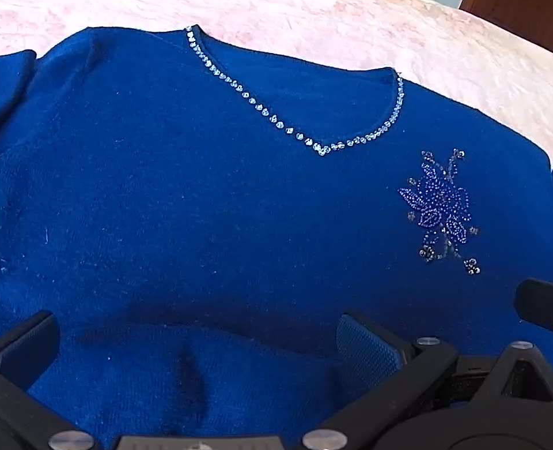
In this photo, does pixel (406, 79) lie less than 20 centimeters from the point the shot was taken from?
No.
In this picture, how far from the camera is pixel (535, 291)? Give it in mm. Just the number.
164
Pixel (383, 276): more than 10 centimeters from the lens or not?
Yes.
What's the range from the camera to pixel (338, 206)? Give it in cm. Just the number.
25.5
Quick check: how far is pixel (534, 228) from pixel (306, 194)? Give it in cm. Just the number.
19.2
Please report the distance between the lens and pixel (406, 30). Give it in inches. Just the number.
19.2
